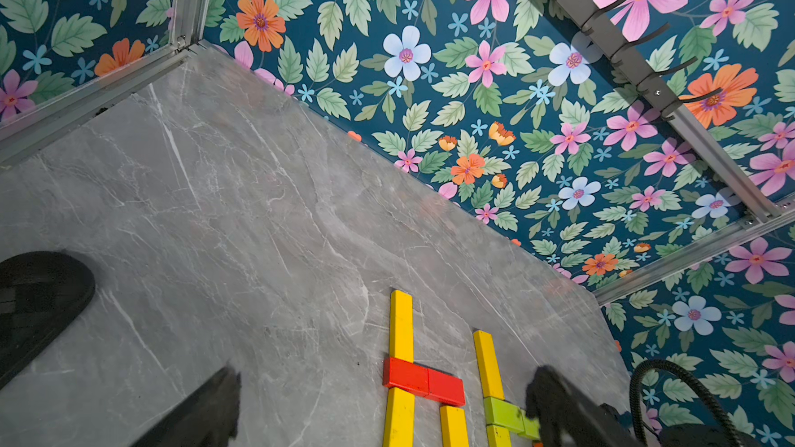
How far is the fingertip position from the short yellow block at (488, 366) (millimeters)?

~422mm

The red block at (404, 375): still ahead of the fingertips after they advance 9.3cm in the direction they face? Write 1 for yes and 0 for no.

1

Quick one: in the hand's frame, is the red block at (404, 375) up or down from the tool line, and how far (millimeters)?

244mm down

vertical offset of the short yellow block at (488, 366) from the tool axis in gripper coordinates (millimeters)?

313mm down

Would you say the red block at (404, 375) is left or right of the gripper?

right

